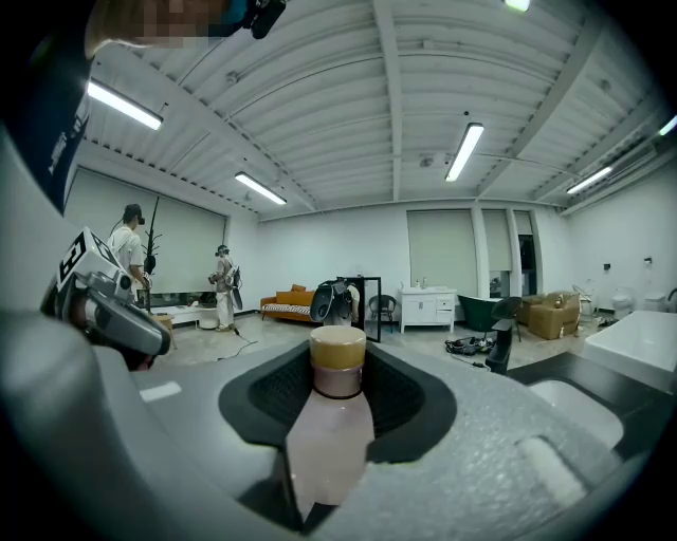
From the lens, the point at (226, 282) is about 253 centimetres away.
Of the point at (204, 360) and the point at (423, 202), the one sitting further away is the point at (423, 202).
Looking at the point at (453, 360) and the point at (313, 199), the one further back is the point at (313, 199).
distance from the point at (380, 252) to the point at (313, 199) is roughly 195 centimetres
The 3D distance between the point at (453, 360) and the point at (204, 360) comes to 301 centimetres.
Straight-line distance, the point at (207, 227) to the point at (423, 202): 495 centimetres.
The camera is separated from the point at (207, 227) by 302 centimetres.
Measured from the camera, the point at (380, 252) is 336 centimetres away.
